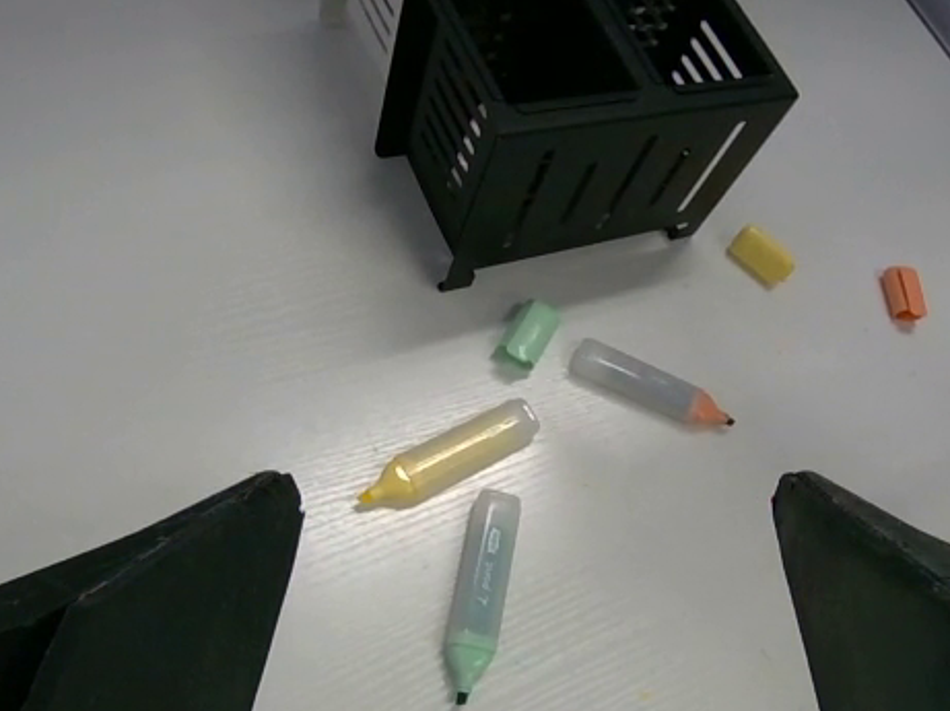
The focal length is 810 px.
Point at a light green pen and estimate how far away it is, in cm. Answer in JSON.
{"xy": [493, 520], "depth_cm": 39.8}
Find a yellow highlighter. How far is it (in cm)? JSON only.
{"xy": [444, 460], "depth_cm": 40.3}
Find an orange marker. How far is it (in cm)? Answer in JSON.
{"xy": [901, 285], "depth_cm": 57.5}
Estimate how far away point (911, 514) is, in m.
0.51
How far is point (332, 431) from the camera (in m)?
0.40
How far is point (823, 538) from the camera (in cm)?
12.5
